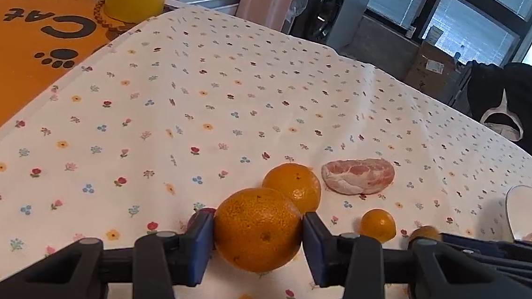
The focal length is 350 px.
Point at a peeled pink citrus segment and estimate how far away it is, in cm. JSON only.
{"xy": [358, 176], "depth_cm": 26.2}
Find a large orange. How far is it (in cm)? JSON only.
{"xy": [258, 230], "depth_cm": 14.1}
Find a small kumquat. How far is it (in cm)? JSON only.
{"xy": [378, 225], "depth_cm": 22.8}
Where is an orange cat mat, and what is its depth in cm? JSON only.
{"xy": [4, 44], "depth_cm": 28.3}
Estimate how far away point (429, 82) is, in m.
2.286
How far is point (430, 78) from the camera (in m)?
2.273
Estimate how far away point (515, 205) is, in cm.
29.0
